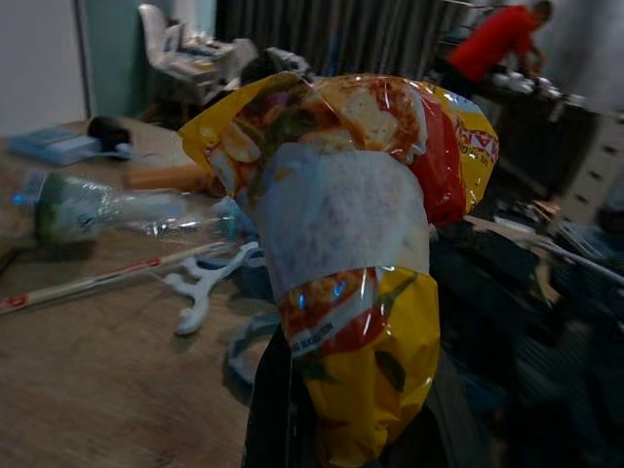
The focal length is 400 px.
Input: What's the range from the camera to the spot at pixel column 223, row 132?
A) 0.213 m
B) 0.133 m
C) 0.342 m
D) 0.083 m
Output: D
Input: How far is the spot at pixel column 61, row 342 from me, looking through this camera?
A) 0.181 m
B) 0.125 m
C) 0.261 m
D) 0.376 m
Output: C
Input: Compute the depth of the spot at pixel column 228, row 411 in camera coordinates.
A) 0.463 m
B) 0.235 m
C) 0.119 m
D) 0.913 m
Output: B
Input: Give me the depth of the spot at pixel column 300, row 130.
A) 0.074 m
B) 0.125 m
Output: A
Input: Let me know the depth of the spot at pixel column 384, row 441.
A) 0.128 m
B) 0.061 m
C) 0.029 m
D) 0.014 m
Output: B
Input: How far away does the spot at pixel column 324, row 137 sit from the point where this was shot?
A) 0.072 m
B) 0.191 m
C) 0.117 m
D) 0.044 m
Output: A
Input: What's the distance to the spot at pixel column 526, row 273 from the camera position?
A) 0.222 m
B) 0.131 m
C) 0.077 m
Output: A
